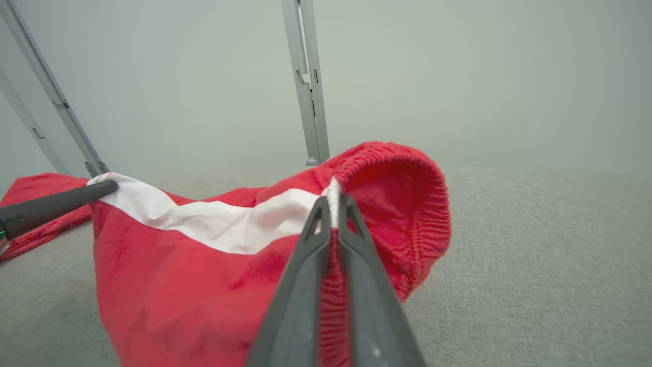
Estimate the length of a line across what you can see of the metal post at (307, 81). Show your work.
True size ≈ 7.5 cm
Edges: (295, 83), (321, 79)
Size in pixels = √((321 − 295)² + (83 − 79)²) = 26 px
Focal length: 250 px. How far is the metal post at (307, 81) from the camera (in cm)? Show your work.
Depth = focal length × true size ÷ size in pixels = 250 × 7.5 ÷ 26 = 72.1 cm
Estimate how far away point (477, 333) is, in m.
0.190
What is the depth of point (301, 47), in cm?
64.4
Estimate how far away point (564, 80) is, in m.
0.543
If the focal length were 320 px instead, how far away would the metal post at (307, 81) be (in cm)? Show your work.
Depth = focal length × true size ÷ size in pixels = 320 × 7.5 ÷ 26 = 92.3 cm
